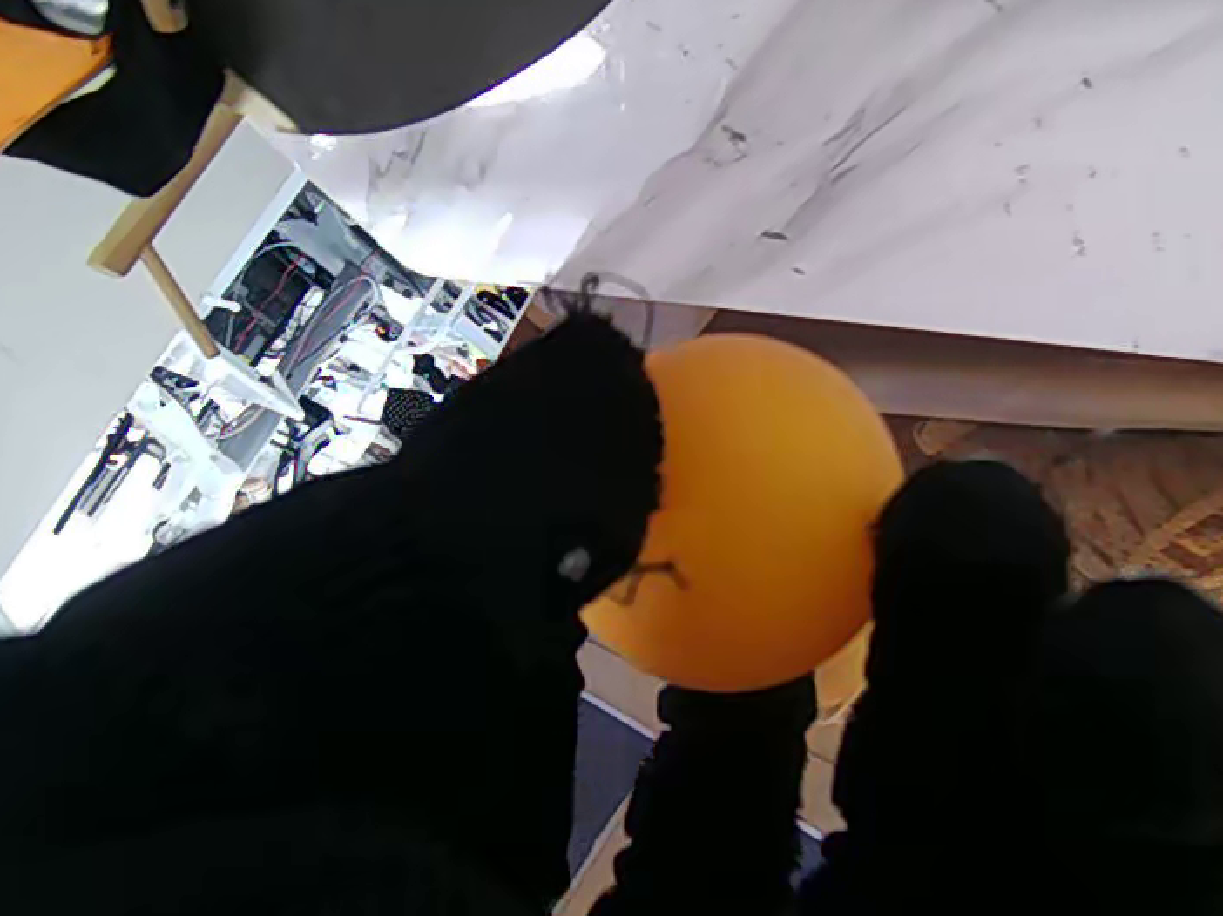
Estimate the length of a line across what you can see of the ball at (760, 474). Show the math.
Actual span ≈ 4.4 cm
Edge pixels: (707, 690), (792, 347)
Span in pixels = √((792 - 707)² + (690 - 347)²) = 353 px
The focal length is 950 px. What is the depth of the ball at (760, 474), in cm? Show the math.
Distance from the camera = focal length × actual span / span in pixels = 950 × 4.4 / 353 = 11.8 cm
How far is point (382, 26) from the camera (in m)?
0.21
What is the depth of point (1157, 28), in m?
0.28
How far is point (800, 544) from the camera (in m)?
0.11
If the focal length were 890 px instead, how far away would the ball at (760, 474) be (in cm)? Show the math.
Distance from the camera = focal length × actual span / span in pixels = 890 × 4.4 / 353 = 11.1 cm
